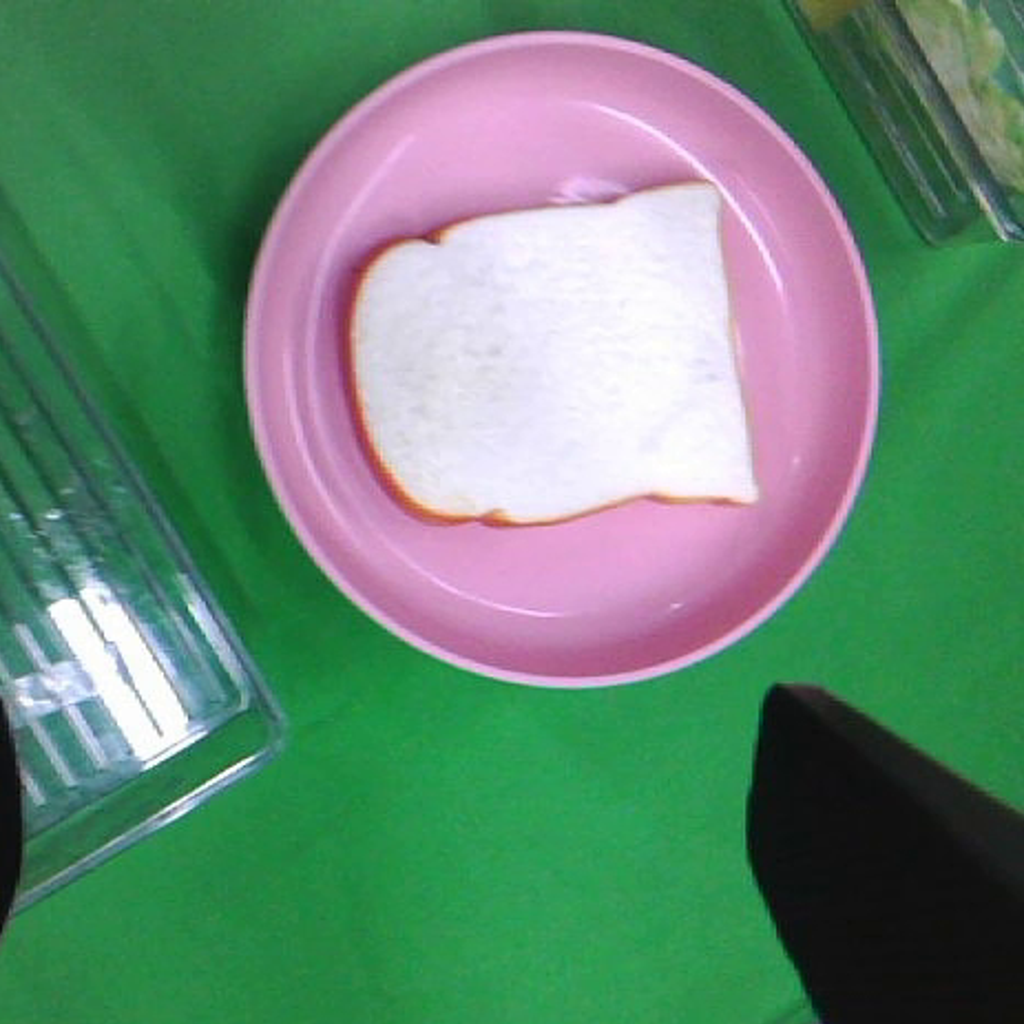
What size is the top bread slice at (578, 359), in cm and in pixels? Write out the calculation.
Actual span ≈ 12.7 cm
Edges: (354, 389), (732, 340)
Apparent span = √((732 − 354)² + (389 − 340)²) = 381 px
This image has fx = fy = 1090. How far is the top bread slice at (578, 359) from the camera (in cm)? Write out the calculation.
Depth = focal length × actual span / apparent span = 1090 × 12.7 / 381 = 36.3 cm
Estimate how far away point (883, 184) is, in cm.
39.8
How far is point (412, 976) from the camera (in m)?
0.375
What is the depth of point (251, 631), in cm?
36.6
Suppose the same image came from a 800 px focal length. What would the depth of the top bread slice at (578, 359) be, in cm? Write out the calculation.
Depth = focal length × actual span / apparent span = 800 × 12.7 / 381 = 26.7 cm
